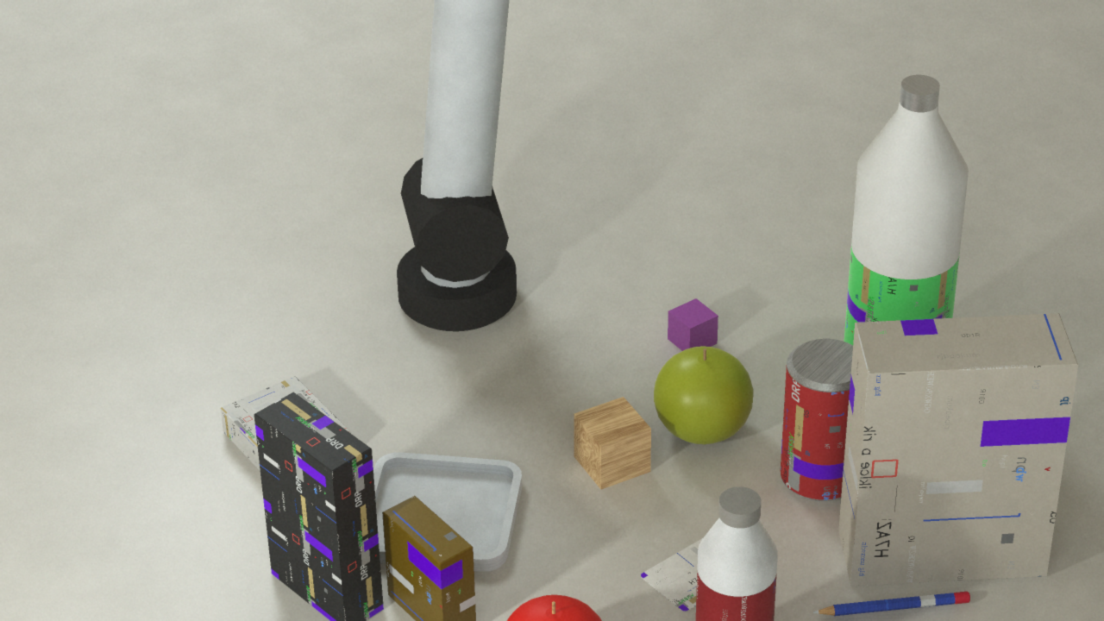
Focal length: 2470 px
[request] For this image, is the box seen at (320, 510) less than 8.1 feet away from the camera? Reply YES or NO.
[reply] YES.
[request] Guess how far the bottle seen at (907, 216) is from the lens. [feet] Leave out the unit.
[reply] 6.4
[request] What's the camera depth reading for the block seen at (693, 325)? [feet] Leave out the unit.
[reply] 7.0
[request] Figure out the depth difference between point (543, 172) and the closer point (667, 408)
[feet] Leave out the unit.
[reply] 1.2
[request] Depth of point (499, 134) from the viewer? [feet] Leave out the unit.
[reply] 8.0
[request] the depth at point (360, 593)? [feet] Leave out the unit.
[reply] 6.2
[request] Is it the case that point (520, 253) is closer to the camera than point (918, 148)? Reply YES or NO.
[reply] NO.
[request] Distance of the box seen at (320, 510) relative to the block seen at (693, 325)? [feet] Leave out the unit.
[reply] 1.5
